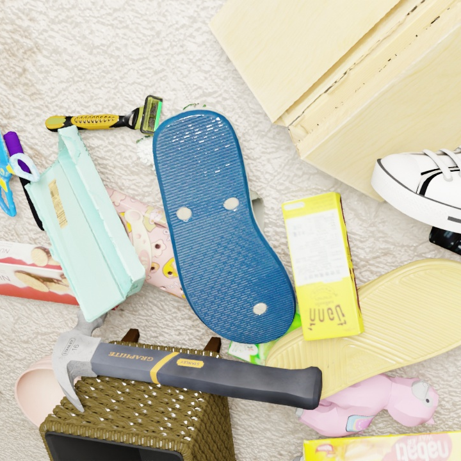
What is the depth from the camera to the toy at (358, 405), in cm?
72.9
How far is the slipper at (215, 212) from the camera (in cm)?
63.5
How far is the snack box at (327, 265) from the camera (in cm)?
61.8
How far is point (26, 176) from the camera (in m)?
0.711
